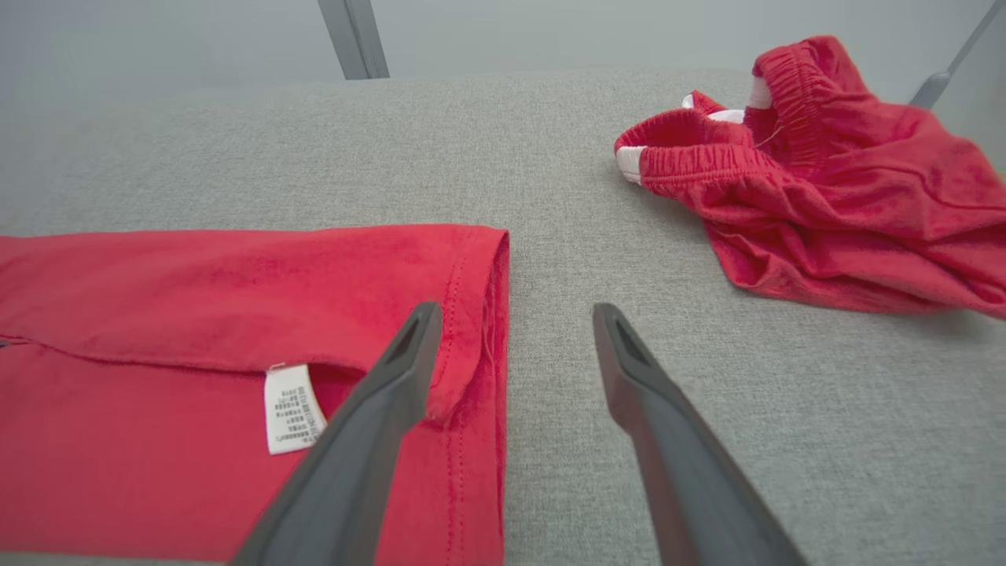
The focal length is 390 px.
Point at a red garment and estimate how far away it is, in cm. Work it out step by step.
Location: (846, 199)
Endpoints: (762, 293), (905, 106)
Span in the image = sqrt((905 - 762)^2 + (293 - 106)^2) = 235 px
Actual span: about 10.3 cm
Depth = focal length * actual span / span in the image = 390 * 10.3 / 235 = 17.1 cm
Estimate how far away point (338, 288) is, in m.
0.17
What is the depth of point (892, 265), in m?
0.16
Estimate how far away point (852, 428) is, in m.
0.15
